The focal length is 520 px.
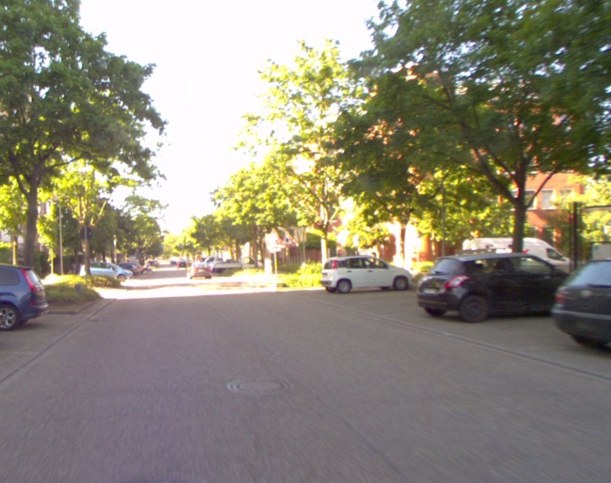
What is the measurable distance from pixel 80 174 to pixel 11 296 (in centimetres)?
1655

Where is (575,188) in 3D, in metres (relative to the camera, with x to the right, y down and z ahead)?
(23.98, -4.79, 59.27)

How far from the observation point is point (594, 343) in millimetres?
8530

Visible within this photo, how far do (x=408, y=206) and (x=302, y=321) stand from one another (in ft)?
57.1

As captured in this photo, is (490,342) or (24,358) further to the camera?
(490,342)

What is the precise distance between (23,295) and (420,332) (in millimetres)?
8966

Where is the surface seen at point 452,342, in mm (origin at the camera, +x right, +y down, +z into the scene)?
(2564, 1964, 11090)

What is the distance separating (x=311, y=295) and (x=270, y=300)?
9.24ft

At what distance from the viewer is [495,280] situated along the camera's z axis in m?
12.9

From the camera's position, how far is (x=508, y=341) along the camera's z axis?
1141cm

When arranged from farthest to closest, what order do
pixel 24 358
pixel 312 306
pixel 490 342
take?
pixel 312 306
pixel 490 342
pixel 24 358

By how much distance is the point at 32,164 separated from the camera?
1596cm

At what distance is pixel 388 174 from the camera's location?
1975 cm

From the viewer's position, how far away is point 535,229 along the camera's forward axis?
58228 millimetres

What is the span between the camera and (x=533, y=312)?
1282 centimetres

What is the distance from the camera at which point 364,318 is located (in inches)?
591

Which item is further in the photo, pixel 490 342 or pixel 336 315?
pixel 336 315

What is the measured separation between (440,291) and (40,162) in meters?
14.2

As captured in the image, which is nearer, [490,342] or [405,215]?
[490,342]

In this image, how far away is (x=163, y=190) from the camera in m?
30.8

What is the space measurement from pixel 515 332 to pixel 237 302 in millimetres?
10783

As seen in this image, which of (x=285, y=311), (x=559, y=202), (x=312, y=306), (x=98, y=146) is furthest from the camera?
(x=559, y=202)

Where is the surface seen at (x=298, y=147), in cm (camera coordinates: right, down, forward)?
(-70, -433, 2528)
